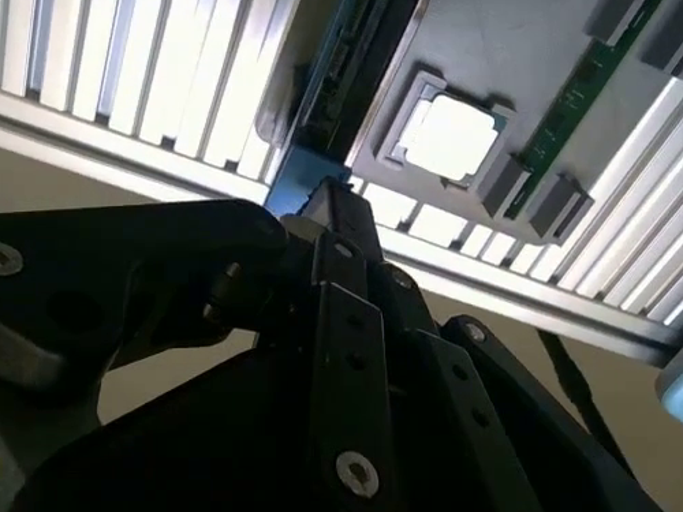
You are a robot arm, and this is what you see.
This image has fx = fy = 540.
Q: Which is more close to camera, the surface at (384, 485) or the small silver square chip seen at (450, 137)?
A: surface at (384, 485)
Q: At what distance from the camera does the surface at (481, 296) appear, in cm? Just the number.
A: 39.2
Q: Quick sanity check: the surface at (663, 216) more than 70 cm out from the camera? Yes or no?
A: No
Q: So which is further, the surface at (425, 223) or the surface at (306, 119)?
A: surface at (425, 223)
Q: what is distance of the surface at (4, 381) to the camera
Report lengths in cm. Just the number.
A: 6.3
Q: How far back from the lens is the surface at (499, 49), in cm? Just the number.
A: 29.1
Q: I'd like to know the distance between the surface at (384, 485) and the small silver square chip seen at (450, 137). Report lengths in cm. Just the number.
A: 26.3
